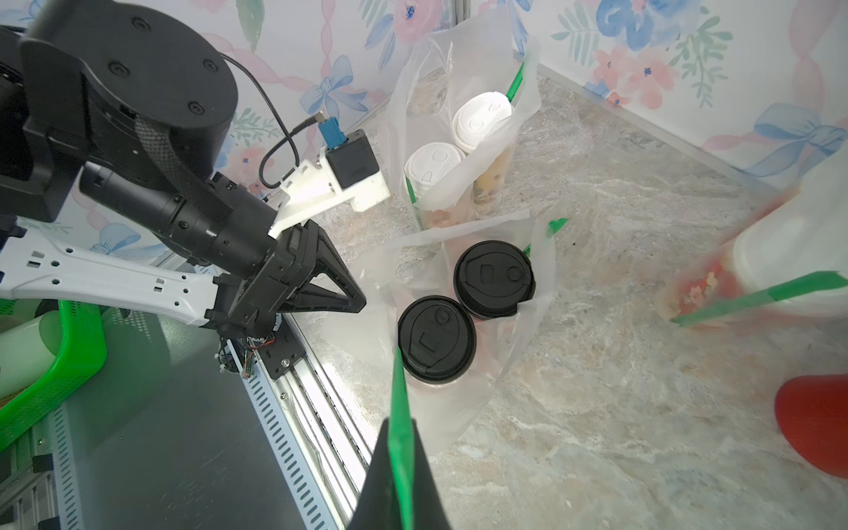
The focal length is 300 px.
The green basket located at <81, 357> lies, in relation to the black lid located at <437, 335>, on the left side of it in the image.
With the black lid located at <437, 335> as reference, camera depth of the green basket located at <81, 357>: farther.
